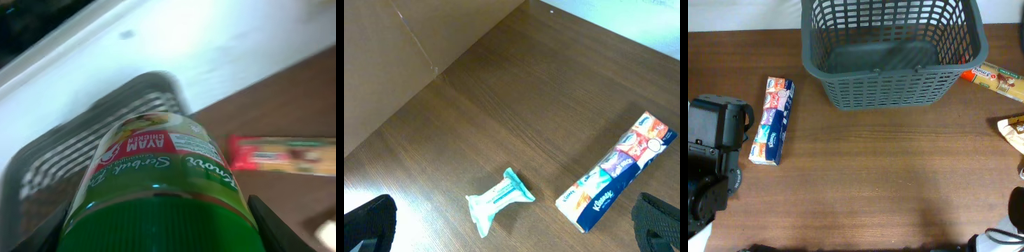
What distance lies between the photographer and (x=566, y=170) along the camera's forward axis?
0.48 meters

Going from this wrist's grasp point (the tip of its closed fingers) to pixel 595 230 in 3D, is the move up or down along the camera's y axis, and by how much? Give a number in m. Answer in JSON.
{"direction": "down", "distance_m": 0.166}

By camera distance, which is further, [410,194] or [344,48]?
[410,194]

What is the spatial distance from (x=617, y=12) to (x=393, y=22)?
55.1 centimetres

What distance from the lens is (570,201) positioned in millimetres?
403

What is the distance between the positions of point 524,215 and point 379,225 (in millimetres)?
412

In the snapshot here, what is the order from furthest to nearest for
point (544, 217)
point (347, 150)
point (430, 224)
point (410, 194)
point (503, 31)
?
1. point (503, 31)
2. point (347, 150)
3. point (410, 194)
4. point (430, 224)
5. point (544, 217)

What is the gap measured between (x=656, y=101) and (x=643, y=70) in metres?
0.10

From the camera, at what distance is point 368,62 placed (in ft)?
1.66

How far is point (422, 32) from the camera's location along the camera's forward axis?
0.56 meters

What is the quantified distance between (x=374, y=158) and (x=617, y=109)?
1.993 ft

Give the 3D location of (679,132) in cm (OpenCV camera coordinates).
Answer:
(36.9, 1.5, 48.1)

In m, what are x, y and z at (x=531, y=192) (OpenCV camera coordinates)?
(0.041, 0.141, 0.476)

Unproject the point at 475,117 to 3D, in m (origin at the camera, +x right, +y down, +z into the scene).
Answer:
(-0.091, -0.022, 0.583)

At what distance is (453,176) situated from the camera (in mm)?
521

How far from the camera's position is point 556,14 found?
70.9cm

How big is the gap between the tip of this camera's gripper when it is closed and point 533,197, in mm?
373

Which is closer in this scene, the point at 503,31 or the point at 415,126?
the point at 415,126

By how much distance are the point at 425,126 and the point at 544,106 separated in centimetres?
30.9

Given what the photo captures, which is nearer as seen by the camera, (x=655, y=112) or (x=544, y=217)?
(x=544, y=217)

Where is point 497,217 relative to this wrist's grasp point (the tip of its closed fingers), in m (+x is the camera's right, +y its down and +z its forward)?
(-0.033, 0.153, 0.370)

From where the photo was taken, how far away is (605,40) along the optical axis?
63.1cm

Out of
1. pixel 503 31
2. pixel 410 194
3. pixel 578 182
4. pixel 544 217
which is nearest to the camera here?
pixel 578 182

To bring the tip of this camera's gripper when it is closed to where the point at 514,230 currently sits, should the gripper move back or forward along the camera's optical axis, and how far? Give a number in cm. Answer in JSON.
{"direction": "forward", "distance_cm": 35.3}

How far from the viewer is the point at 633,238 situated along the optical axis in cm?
40.7

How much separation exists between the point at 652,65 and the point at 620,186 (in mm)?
358

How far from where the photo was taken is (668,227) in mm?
75
